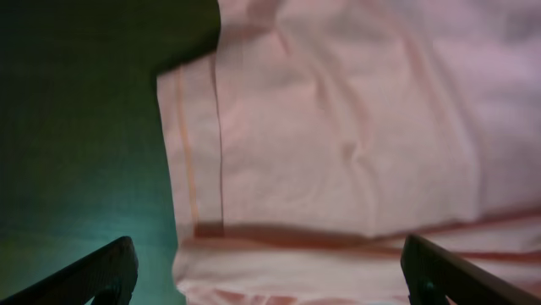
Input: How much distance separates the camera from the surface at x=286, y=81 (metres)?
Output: 0.200 metres
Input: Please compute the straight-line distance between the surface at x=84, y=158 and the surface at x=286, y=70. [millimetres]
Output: 174 millimetres
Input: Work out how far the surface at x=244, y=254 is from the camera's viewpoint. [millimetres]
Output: 242 millimetres
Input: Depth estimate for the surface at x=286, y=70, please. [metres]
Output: 0.197 metres
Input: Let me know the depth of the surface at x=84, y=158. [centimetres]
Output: 21.9 centimetres
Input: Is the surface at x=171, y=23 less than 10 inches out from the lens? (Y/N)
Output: Y
